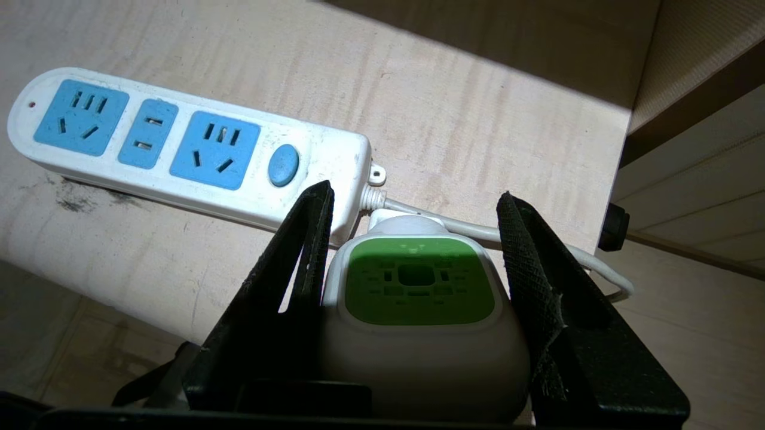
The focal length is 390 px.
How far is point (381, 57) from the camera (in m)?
0.223
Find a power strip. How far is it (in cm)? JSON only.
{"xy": [222, 159], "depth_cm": 17.4}
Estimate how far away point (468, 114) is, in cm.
21.4
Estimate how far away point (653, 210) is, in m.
0.813
